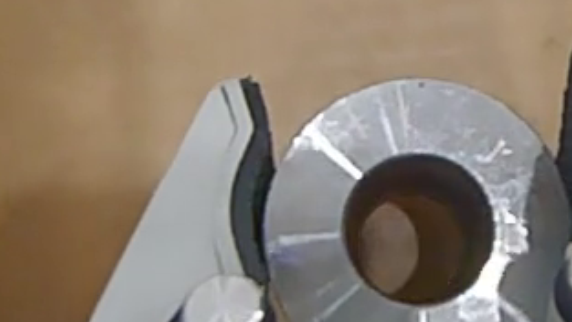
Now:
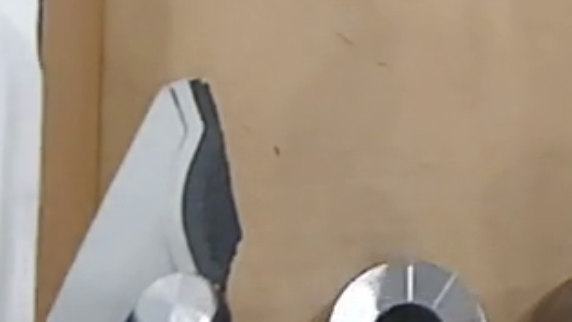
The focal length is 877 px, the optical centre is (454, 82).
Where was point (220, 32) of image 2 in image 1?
out of view
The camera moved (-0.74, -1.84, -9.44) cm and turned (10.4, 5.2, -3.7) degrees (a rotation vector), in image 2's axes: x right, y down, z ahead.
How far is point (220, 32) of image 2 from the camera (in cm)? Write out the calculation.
Same point in image 1: out of view, so can't triangulate
Depth ≈ 26.3 cm
